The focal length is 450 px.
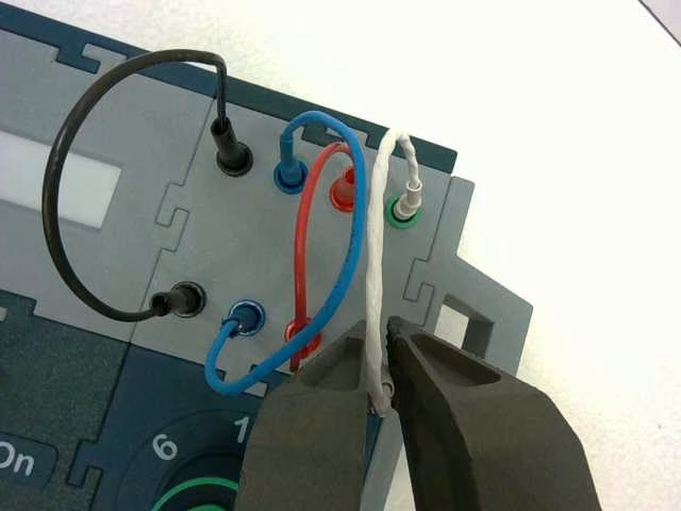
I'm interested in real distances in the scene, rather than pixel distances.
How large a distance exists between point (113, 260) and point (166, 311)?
1.77 inches

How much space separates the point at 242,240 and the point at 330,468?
11.9cm

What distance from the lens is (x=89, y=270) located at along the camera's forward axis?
17.2cm

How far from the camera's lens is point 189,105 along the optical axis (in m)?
0.179

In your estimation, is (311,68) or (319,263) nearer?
(319,263)

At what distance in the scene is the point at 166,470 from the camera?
0.551 feet

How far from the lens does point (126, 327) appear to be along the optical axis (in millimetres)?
171

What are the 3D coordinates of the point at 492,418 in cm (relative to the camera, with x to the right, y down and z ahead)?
(2.5, 2.7, 7.5)

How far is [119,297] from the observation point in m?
0.172

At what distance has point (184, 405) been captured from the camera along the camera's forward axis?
17.0 cm

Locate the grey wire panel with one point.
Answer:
(216, 245)

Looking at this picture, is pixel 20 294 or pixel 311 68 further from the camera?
pixel 311 68

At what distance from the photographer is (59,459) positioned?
0.166 meters

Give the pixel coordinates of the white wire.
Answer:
(374,257)

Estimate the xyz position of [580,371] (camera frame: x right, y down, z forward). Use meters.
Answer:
(0.145, 0.070, 0.268)

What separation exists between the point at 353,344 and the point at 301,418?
0.038 meters

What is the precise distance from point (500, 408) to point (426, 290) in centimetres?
10.1

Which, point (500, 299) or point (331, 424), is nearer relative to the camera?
point (331, 424)

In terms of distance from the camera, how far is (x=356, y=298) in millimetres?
177
